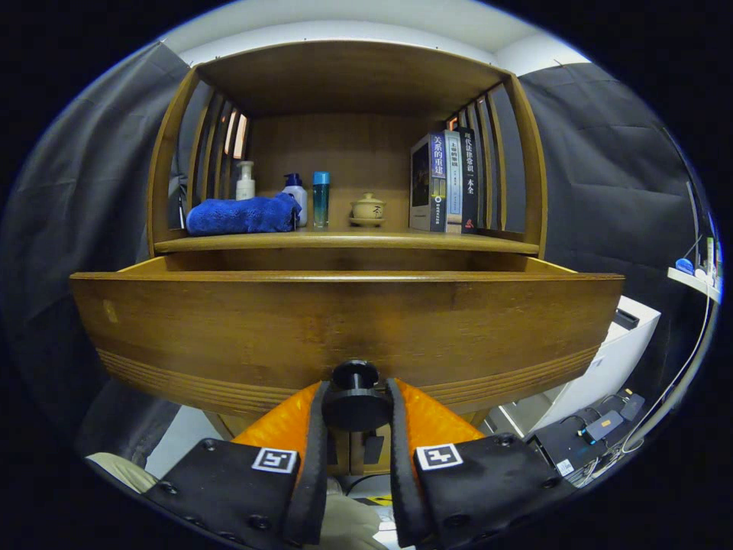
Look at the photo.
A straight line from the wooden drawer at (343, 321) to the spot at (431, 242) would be 0.178m long.
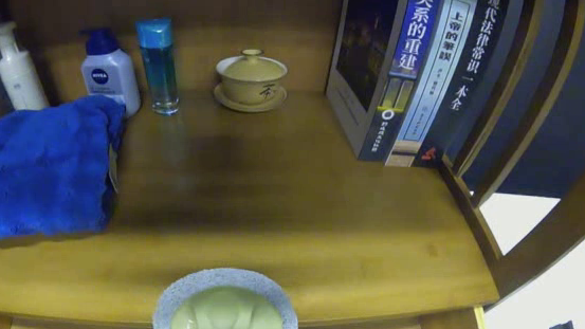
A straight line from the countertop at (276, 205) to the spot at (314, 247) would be 0.058m long.
